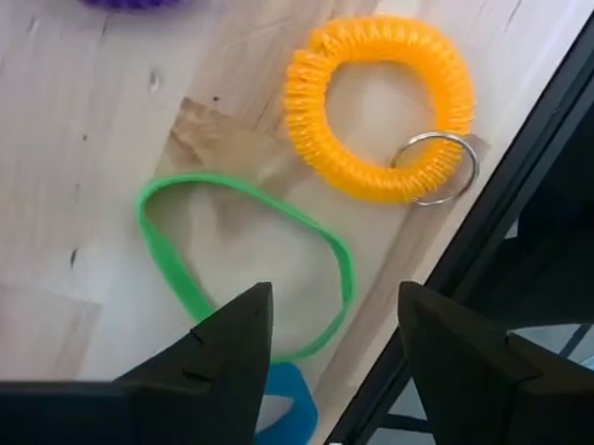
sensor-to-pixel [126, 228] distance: 10.3cm.
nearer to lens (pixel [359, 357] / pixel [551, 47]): Pixel [551, 47].
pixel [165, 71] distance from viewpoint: 9.1cm.
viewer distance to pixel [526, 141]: 12.4cm.
